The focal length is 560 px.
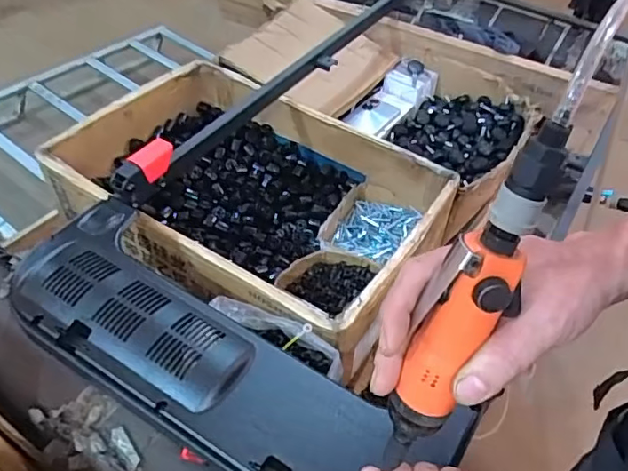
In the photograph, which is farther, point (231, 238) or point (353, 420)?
point (231, 238)

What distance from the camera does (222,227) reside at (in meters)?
0.895

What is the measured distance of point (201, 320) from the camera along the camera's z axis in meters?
0.557

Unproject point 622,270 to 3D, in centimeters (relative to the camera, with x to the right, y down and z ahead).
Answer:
(19.2, 2.2, 33.6)

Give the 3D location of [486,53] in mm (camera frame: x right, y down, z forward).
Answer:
(337, -356, 1072)

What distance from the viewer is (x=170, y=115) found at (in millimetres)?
1019

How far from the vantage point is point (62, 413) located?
0.548 meters

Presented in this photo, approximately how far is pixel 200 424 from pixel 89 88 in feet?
7.629

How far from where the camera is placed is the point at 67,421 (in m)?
0.544

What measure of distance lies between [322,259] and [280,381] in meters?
0.322

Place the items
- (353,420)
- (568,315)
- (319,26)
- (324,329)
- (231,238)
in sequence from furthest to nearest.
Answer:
(319,26)
(231,238)
(324,329)
(353,420)
(568,315)

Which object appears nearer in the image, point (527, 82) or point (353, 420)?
point (353, 420)

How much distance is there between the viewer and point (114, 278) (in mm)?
587

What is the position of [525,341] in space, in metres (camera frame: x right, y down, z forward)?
(0.118, 0.059, 0.305)

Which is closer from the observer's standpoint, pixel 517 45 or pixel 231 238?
pixel 231 238

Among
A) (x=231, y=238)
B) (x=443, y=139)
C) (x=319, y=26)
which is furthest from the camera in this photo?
(x=319, y=26)

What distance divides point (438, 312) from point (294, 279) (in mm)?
504

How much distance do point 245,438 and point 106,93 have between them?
2.331m

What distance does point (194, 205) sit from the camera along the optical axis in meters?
0.922

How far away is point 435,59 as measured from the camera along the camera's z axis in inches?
44.36

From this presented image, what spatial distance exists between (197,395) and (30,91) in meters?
2.216

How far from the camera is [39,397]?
568mm

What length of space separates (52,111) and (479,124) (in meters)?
1.957
